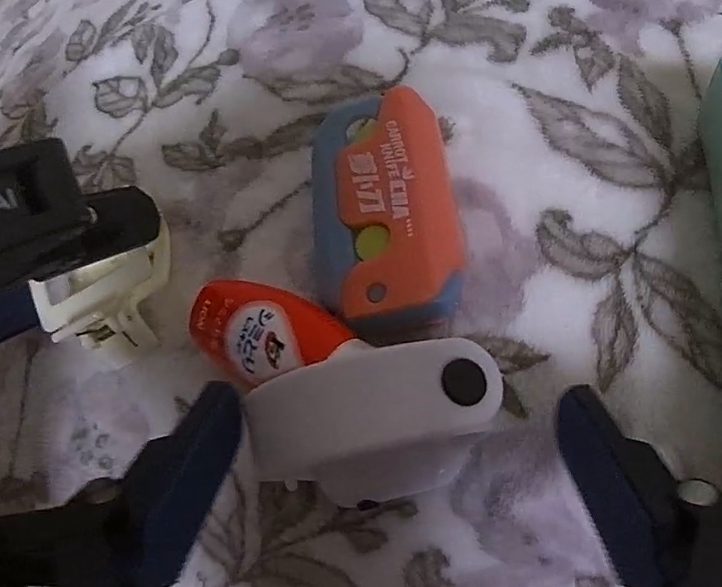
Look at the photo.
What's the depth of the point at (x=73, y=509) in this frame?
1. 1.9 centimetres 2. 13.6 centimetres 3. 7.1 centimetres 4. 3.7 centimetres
3.
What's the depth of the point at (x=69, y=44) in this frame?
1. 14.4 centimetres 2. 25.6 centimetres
2.
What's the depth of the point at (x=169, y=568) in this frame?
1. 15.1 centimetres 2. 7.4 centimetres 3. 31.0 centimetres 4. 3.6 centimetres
2.
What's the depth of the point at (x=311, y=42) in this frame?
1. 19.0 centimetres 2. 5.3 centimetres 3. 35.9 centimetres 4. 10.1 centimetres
1.
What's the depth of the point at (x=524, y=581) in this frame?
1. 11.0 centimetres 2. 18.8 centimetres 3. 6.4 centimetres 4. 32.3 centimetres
1.
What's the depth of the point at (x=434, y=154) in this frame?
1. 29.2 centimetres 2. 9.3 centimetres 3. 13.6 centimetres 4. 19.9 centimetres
3.
